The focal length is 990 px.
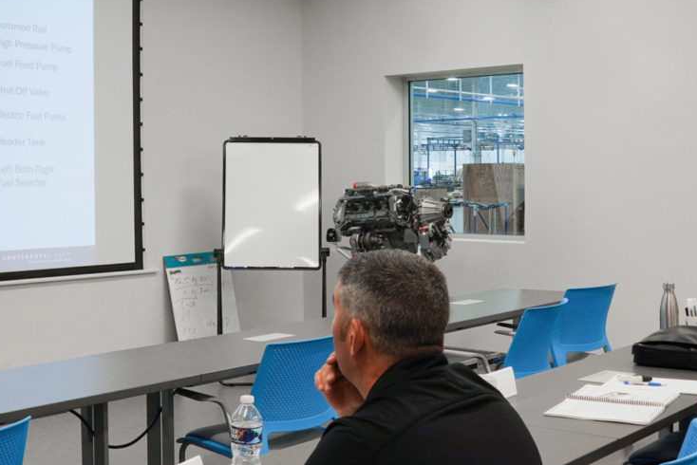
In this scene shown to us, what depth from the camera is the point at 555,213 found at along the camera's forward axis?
7.03m

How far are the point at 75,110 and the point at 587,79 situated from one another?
3.44 m

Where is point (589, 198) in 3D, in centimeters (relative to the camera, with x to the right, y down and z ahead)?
(163, -23, 686)

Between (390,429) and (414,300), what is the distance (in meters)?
0.24

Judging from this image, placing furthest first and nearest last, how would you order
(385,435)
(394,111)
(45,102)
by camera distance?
(394,111) → (45,102) → (385,435)

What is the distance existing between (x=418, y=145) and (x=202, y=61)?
1.84m

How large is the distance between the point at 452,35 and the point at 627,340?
2527 millimetres

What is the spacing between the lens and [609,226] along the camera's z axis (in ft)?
22.3

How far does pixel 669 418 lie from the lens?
288 cm

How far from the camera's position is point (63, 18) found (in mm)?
6364

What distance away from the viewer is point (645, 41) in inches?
259

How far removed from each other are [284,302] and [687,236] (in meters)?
3.13

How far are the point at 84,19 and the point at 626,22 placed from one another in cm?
357

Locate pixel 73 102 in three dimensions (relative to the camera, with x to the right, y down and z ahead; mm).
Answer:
(-1816, -862, 6444)

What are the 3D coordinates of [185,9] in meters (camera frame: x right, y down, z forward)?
(-1.19, -1.62, 7.18)

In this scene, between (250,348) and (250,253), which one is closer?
(250,348)

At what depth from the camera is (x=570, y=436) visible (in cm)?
262

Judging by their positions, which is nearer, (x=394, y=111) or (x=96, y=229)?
(x=96, y=229)

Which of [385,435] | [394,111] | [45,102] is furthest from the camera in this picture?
[394,111]

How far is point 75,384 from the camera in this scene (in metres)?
3.18

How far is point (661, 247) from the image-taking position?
657 centimetres

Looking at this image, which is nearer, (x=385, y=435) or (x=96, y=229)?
(x=385, y=435)

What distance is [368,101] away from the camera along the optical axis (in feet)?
25.7
